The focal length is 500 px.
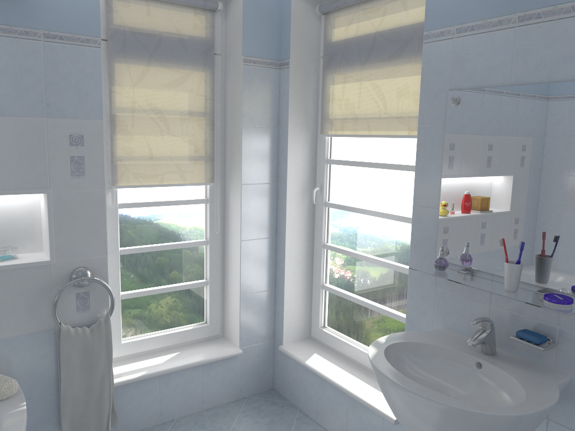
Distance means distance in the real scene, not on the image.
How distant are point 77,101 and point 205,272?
4.08 feet

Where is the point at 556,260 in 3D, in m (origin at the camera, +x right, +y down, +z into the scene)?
(0.89, 0.15, 1.65)

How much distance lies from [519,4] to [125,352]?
2.53 metres

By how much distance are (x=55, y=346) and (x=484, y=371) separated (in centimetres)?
194

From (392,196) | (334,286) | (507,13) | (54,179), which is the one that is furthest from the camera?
(334,286)

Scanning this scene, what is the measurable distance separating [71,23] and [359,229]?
5.73 feet

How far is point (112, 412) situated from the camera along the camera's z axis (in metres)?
2.59

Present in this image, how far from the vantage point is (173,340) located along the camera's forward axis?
297 centimetres

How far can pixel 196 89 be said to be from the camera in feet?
9.25

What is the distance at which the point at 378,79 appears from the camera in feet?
8.25

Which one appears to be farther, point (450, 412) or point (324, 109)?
point (324, 109)

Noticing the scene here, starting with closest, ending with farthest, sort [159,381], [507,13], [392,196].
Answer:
[507,13], [392,196], [159,381]

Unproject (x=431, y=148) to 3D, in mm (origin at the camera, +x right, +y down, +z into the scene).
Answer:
(594, -277, 2052)

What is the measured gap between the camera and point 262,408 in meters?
2.99

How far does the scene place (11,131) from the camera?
2181mm

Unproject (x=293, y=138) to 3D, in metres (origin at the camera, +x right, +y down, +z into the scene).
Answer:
(0.03, -0.45, 2.92)

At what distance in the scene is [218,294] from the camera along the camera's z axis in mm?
3105

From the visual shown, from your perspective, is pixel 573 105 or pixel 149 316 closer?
pixel 573 105

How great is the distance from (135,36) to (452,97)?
64.7 inches

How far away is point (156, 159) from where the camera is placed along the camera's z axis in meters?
2.75

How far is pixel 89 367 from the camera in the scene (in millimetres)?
2451

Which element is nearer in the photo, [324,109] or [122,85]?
[122,85]

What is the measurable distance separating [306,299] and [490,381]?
1.53 metres
